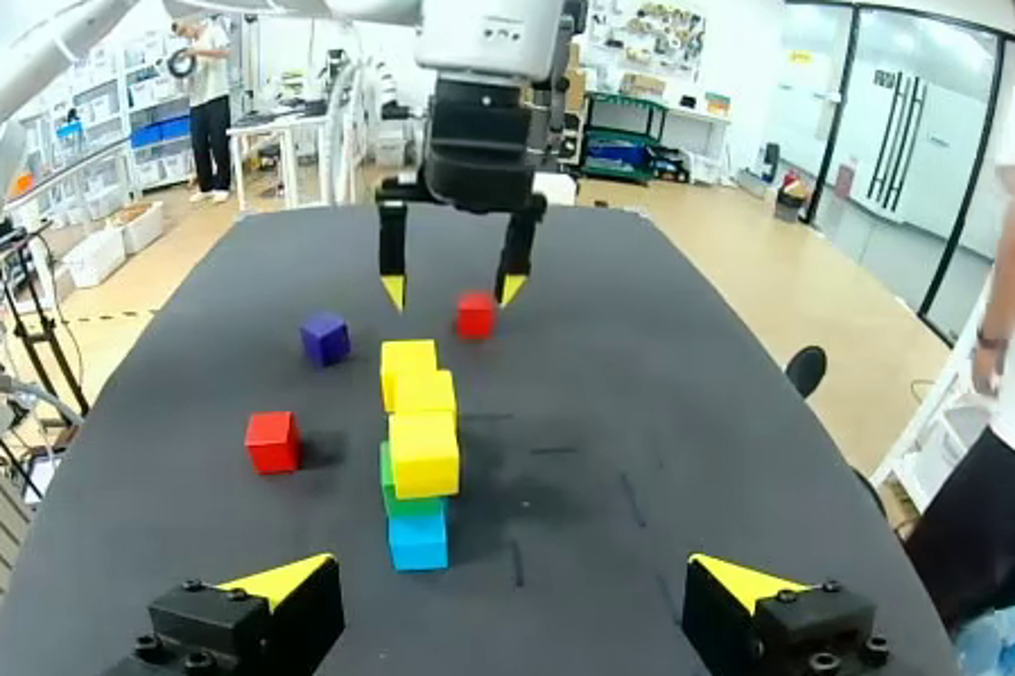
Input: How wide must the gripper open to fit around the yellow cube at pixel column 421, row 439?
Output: 2.9 cm.
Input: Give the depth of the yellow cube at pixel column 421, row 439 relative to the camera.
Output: 21.3 cm.
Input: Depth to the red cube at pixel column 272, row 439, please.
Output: 27.5 cm.
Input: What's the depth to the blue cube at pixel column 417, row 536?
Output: 24.0 cm.
